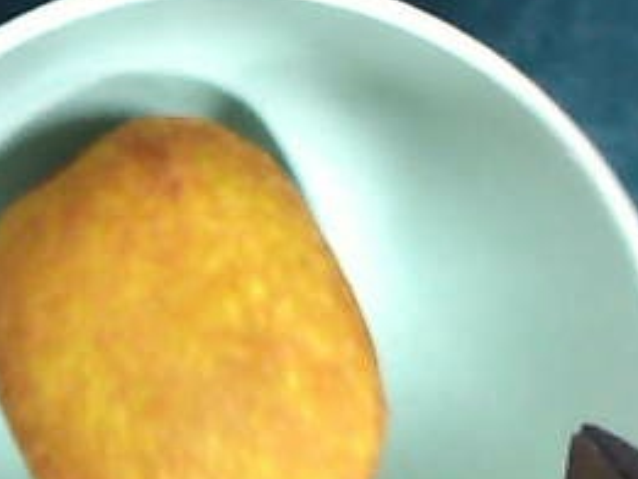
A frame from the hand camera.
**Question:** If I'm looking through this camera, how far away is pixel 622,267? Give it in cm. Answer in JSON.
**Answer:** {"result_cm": 15.9}

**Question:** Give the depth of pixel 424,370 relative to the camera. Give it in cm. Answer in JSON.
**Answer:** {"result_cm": 19.0}

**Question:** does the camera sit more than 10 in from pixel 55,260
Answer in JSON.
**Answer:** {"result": false}

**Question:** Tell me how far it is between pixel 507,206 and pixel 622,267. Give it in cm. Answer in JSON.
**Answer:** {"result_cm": 1.8}

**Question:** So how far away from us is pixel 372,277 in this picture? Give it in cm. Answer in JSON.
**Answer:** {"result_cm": 19.2}

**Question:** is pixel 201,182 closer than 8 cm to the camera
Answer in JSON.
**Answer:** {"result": false}

